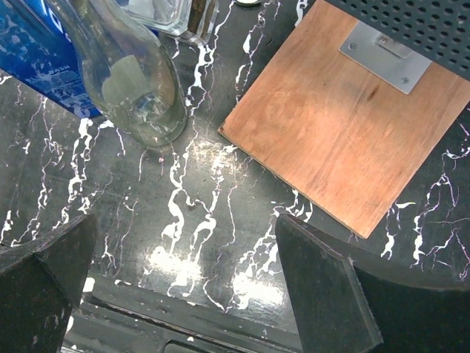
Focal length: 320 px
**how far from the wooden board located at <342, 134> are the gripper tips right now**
31.2cm

